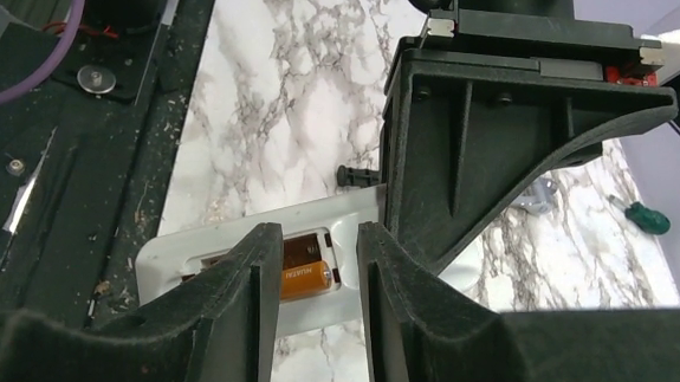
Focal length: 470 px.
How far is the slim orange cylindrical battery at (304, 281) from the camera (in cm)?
16.8
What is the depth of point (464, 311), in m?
0.077
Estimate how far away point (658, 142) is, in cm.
75.5
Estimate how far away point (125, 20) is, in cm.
42.2
